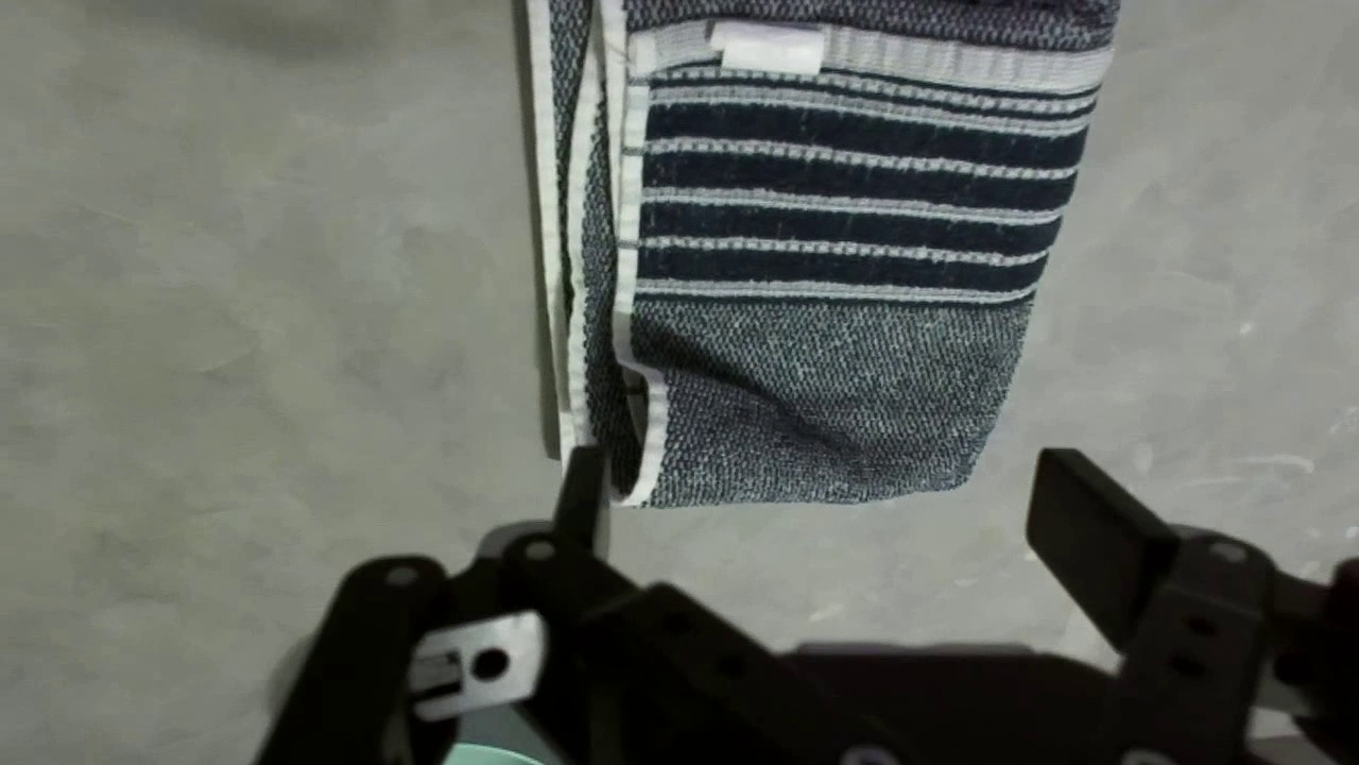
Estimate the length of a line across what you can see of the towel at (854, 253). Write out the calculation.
True span ~ 20.8 cm
Endpoints: (546, 253), (1047, 253)
Span in the image = 1047 - 546 = 501 px
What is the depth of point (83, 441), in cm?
36.3
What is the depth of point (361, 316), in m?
0.345
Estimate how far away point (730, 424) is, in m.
0.319
